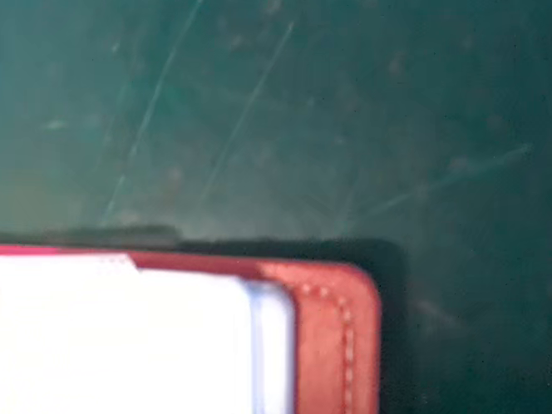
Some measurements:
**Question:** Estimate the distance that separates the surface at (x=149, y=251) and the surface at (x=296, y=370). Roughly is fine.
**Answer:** about 3 centimetres

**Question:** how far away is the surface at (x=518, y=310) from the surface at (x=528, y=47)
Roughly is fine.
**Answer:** about 3 centimetres

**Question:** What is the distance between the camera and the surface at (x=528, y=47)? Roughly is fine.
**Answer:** about 9 centimetres

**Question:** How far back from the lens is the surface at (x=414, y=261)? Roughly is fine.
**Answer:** about 9 centimetres

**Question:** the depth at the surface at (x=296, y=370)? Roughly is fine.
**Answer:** about 9 centimetres

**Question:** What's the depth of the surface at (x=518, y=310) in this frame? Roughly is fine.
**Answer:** about 9 centimetres

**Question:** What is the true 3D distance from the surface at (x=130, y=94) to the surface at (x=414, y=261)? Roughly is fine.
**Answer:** about 5 centimetres

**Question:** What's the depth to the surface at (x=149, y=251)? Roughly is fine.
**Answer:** about 10 centimetres

